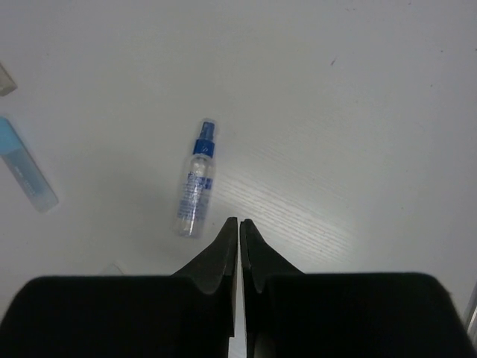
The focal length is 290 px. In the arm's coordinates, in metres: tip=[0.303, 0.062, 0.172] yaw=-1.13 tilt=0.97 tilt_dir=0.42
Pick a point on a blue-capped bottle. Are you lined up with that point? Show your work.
Blue-capped bottle: at (196, 186)
Spot straight below the gripper: (234, 220)
Gap right in the picture ≈ -0.040 m
Gap up in the picture ≈ 0.037 m
Picture right, in the arm's axes = (cos(yaw), sin(yaw)) = (cos(-1.13), sin(-1.13)) = (0.427, -0.904)
Picture up, in the arm's axes = (-sin(yaw), cos(yaw)) = (0.904, 0.427)
Move = gap right × picture right + gap up × picture up = -0.040 × (0.427, -0.904) + 0.037 × (0.904, 0.427) = (0.016, 0.052) m
New position = tip + move = (0.303, 0.062) + (0.016, 0.052) = (0.319, 0.114) m
Distance to move = √(0.016² + 0.052²) = 0.054 m
Lined up (within 0.02 m)? 0.054 ≥ 0.02, so no
